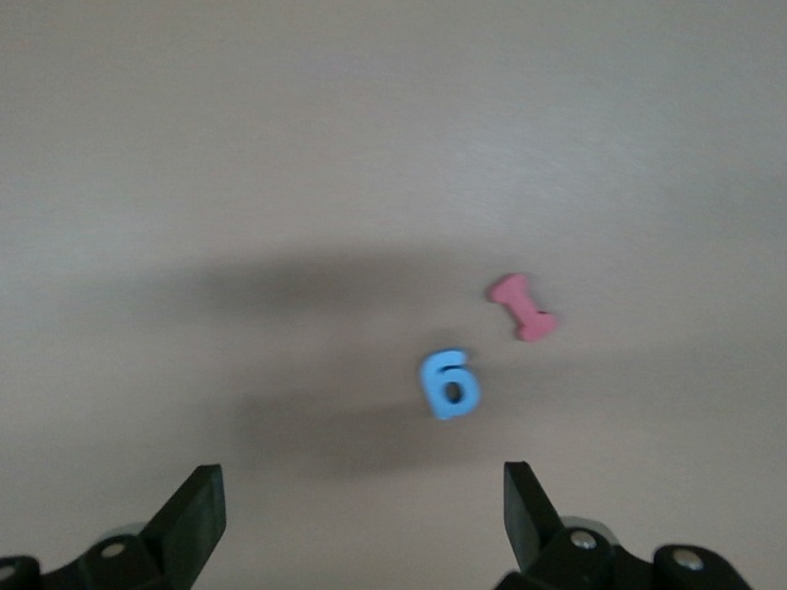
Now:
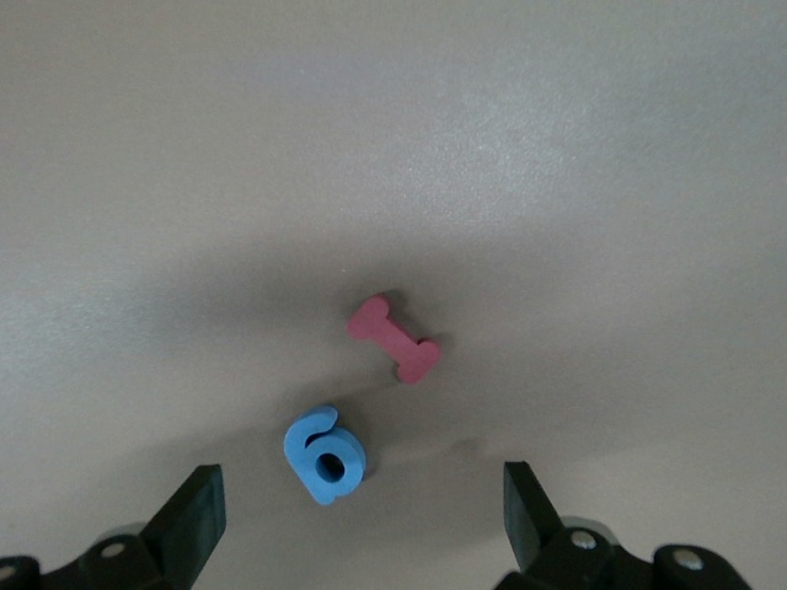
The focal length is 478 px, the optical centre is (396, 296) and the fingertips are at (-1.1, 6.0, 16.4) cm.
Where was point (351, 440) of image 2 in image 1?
[473, 375]
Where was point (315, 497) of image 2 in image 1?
[436, 412]
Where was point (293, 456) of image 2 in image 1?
[425, 379]
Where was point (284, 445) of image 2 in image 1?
[420, 370]
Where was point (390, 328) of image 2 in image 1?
[521, 299]
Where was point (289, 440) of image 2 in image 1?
[425, 367]
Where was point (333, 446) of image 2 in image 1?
[459, 377]
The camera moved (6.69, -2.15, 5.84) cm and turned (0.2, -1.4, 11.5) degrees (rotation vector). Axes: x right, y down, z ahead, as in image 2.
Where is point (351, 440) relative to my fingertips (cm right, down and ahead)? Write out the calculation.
Match in image 1: (473, 375)
Lens distortion: small
Corrected for the turn = (473, 375) rotated by (-0.2, 1.4, -11.5) degrees = (499, 359)
Parallax in x = 499 − 351 = 148 px
Pixels from centre = 499 − 396 = 103 px
Depth = (focal length × move right − pixels from centre × move ahead) / parallax = (478 × 6.69 − 103 × 5.84) / 148 = (3197.82 − 601.52) / 148 = 2596.3 / 148 = 17.5 cm
Right of the camera = (x − centre x) × depth / focal length = (351 − 396) × 17.5 / 478 = -1.6 cm
Down from the camera = (y − centre y) × depth / focal length = (440 − 296) × 17.5 / 478 = 5.3 cm
Offset = (right, down, depth) − fingertips = (-1.6, 5.3, 17.5) − (-1.1, 6.0, 16.4) = (-0.5, -0.7, 1.1) cm
Between the fingers? maybe
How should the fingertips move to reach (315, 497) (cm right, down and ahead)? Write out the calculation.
Match in image 1: (436, 412)
Lens distortion: small
Corrected for the turn = (436, 412) rotated by (-0.2, 1.4, -11.5) degrees = (470, 403)
Parallax in x = 470 − 315 = 155 px
Pixels from centre = 470 − 396 = 74 px
Depth = (focal length × move right − pixels from centre × move ahead) / parallax = (478 × 6.69 − 74 × 5.84) / 155 = (3197.82 − 432.16) / 155 = 2765.66 / 155 = 17.8 cm
Right of the camera = (x − centre x) × depth / focal length = (315 − 396) × 17.8 / 478 = -3.0 cm
Down from the camera = (y − centre y) × depth / focal length = (497 − 296) × 17.8 / 478 = 7.5 cm
Offset = (right, down, depth) − fingertips = (-3.0, 7.5, 17.8) − (-1.1, 6.0, 16.4) = (-1.9, 1.5, 1.4) cm
Between the fingers? maybe
